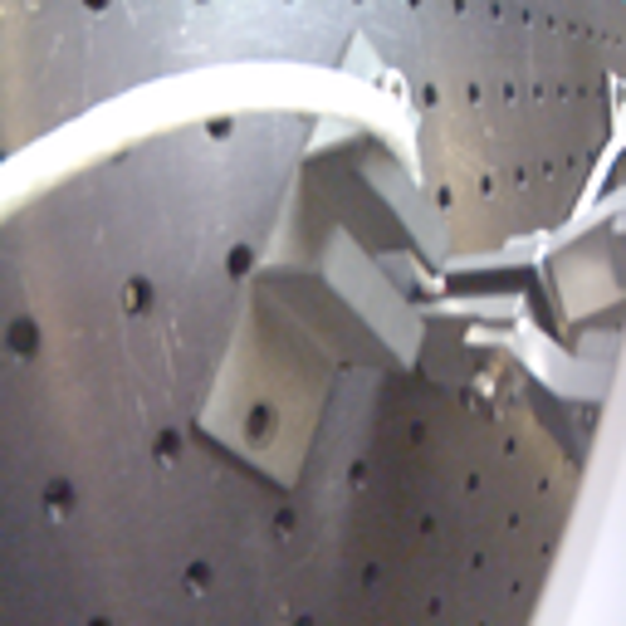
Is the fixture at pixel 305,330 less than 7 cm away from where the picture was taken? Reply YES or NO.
NO
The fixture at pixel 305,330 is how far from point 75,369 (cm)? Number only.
5.5
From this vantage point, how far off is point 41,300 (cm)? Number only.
9.2
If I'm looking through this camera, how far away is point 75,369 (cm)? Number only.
9.6
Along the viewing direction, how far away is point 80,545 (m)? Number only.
0.097
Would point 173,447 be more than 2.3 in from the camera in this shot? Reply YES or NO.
YES
